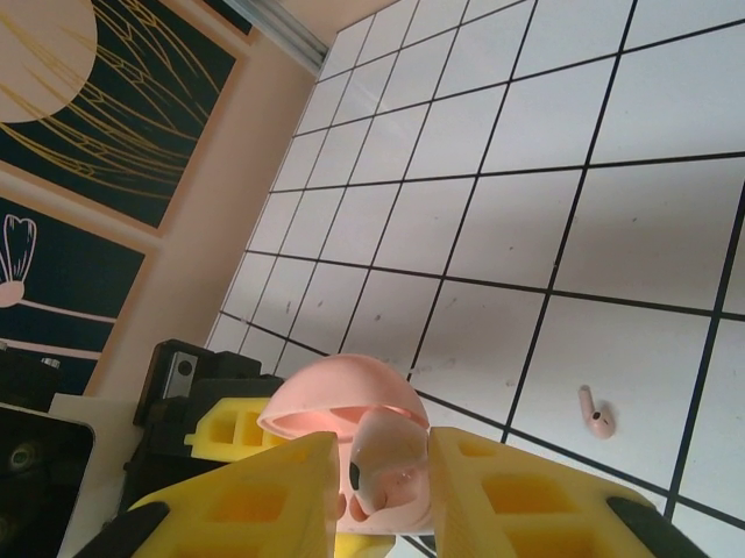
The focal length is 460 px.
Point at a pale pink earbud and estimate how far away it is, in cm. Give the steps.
Pixel: (598, 419)
Edges: (582, 386), (608, 437)
Apparent span = sqrt((608 - 582)**2 + (437 - 386)**2) = 57 px
Actual span ~ 3.2 cm
Depth = focal length * actual span / apparent span = 460 * 3.2 / 57 = 25.8 cm
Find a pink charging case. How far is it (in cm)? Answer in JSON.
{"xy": [327, 395], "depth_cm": 10.9}
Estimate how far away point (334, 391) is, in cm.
10.9
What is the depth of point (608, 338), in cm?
28.6
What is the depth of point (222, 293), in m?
0.732
